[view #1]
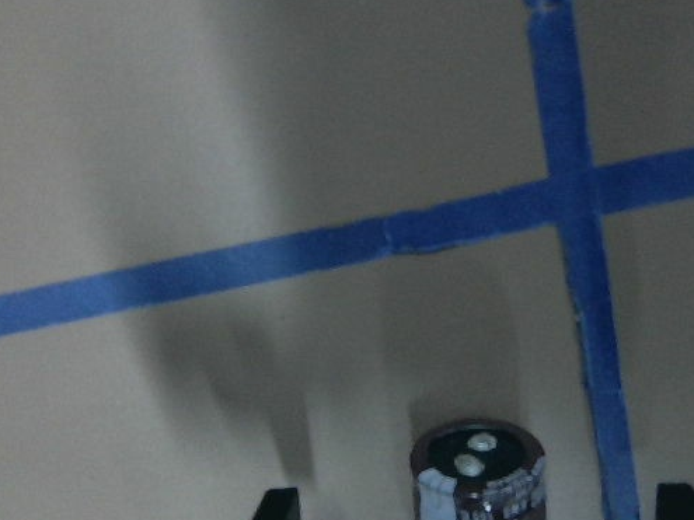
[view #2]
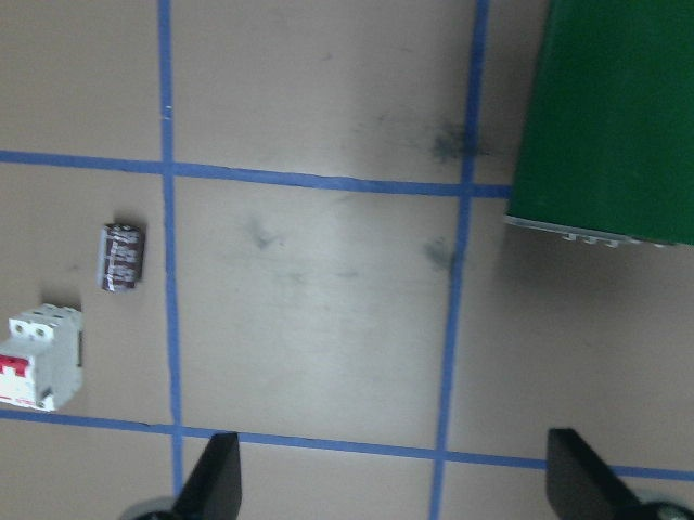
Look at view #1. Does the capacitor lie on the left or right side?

right

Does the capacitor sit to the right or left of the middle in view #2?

left

